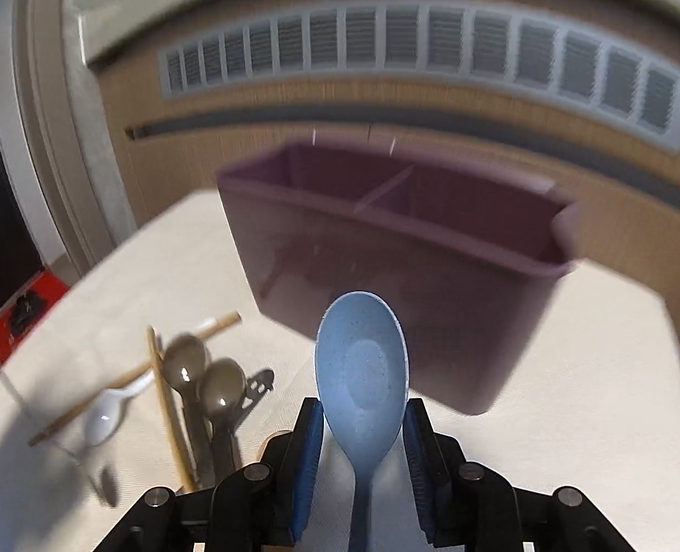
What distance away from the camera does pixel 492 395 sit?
5.80 inches

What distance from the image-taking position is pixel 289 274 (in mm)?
184

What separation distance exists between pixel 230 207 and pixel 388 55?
0.200m

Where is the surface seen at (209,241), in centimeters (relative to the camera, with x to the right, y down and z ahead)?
(-13.4, -3.9, 32.8)

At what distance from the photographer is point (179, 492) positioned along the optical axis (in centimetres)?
13.3

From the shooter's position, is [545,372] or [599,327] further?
[599,327]

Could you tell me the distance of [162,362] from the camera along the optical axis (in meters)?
0.199

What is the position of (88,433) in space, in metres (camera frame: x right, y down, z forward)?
(-0.170, 0.095, 0.158)

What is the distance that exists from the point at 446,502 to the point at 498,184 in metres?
0.151

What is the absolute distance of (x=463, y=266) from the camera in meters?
0.113

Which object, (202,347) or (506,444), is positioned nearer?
(506,444)

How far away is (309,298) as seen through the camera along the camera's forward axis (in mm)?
185

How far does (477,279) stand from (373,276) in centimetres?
4.7

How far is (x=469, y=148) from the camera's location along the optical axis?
0.889 ft

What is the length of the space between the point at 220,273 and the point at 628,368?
0.336 metres

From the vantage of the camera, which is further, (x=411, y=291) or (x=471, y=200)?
(x=471, y=200)

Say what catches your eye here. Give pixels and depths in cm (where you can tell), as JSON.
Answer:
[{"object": "big spoon", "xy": [362, 366]}, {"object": "box", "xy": [396, 257], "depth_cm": 13.1}]

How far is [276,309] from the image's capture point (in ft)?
0.714
